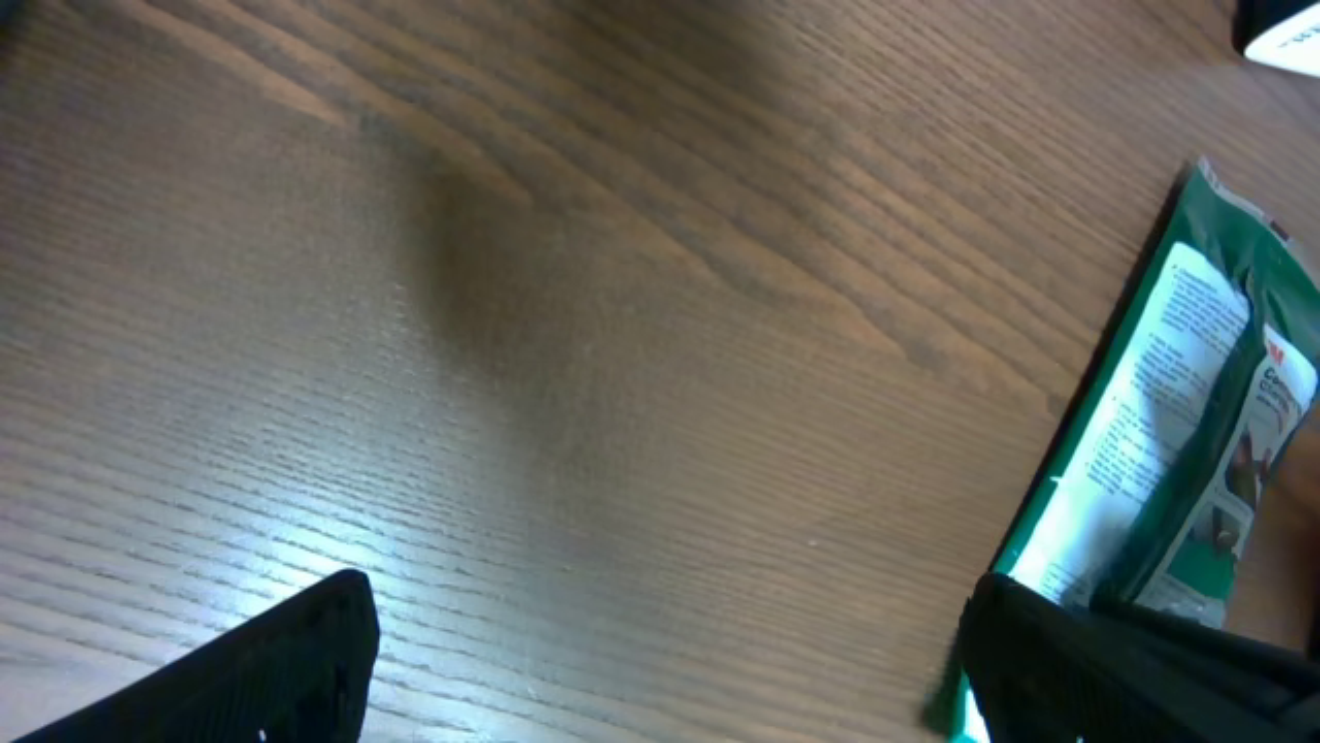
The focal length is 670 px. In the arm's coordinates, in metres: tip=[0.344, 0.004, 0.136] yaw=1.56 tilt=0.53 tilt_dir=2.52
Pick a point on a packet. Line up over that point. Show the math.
Packet: at (1129, 529)
Where the gripper would land: (530, 453)
Offset right in the picture ≈ 0.274 m
Offset up in the picture ≈ -0.045 m
Picture right, in the arm's axes = (cos(yaw), sin(yaw)) = (cos(1.56), sin(1.56)) = (0.011, 1.000)
Picture up, in the arm's axes = (-sin(yaw), cos(yaw)) = (-1.000, 0.011)
Move = offset right × picture right + offset up × picture up = 0.274 × (0.011, 1.000) + (-0.045) × (-1.000, 0.011) = (0.048, 0.274) m
Goal = tip + move = (0.344, 0.004) + (0.048, 0.274) = (0.392, 0.278) m
Distance to move = √(0.048² + 0.274²) = 0.278 m
Lined up before the move (within 0.02 m)? 0.278 ≥ 0.02, so no
